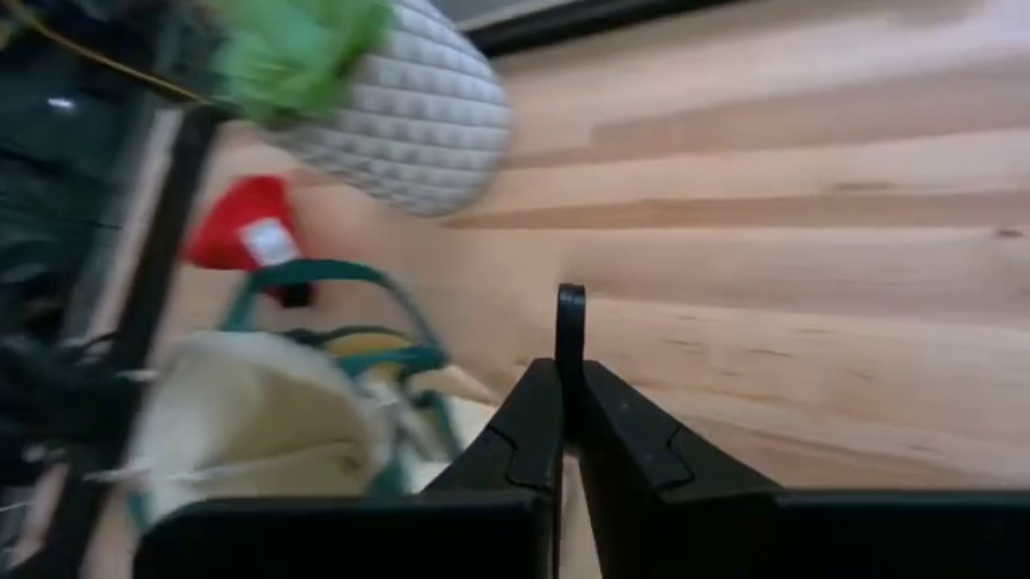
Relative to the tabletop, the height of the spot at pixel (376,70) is 12.1 centimeters.
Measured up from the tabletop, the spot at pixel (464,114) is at 5.2 centimeters.
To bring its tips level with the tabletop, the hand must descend 18.1 centimeters.
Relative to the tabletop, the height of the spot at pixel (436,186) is 3.3 centimeters.
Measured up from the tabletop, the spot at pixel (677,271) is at 0.0 centimeters.
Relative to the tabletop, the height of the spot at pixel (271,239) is 5.7 centimeters.
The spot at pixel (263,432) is 8.0 centimeters above the tabletop.
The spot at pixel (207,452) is 10.9 centimeters above the tabletop.
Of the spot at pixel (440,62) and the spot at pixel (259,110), the spot at pixel (440,62) is lower.
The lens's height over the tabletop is 28.1 centimeters.
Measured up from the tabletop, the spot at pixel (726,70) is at 0.0 centimeters.
